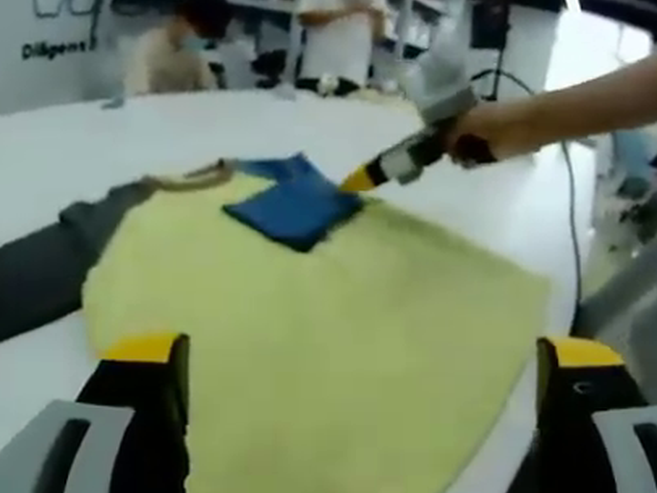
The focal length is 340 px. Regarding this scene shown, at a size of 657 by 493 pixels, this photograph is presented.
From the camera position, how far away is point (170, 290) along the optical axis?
245mm

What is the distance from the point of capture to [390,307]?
0.888ft

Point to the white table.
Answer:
(12,143)

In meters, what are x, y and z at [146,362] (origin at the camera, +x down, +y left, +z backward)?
(0.037, 0.055, -0.090)

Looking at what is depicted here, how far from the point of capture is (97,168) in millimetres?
415

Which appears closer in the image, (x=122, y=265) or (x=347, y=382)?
(x=347, y=382)

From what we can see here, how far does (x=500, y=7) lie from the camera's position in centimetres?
152.6

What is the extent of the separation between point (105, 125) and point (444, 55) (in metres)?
0.677

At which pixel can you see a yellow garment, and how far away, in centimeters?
(319,337), 23.6 centimeters

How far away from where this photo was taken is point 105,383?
77mm

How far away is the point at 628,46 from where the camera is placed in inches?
111.84

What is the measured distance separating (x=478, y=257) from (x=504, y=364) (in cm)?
15.2

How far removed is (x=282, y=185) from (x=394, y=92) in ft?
4.258

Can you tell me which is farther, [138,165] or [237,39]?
[237,39]

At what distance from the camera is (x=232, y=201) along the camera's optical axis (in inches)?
15.13

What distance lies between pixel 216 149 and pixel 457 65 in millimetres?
414

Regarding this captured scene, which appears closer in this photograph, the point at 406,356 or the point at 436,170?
the point at 406,356

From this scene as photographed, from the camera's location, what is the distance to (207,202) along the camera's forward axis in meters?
0.373

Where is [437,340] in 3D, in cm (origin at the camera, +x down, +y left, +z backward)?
(7.2, -7.9, -24.3)

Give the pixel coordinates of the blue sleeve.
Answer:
(295, 202)
